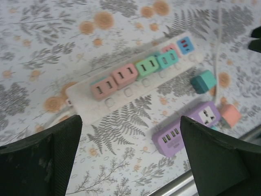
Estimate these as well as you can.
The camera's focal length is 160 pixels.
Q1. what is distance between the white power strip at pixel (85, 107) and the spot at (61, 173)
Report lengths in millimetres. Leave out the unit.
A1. 189

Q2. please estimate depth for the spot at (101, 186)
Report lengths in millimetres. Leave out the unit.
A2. 311

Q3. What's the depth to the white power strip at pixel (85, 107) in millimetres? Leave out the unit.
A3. 290

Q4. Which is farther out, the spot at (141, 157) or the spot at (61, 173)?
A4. spot at (141, 157)

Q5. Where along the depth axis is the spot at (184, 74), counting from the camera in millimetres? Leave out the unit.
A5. 381

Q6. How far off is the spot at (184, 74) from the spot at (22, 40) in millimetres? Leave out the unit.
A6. 352

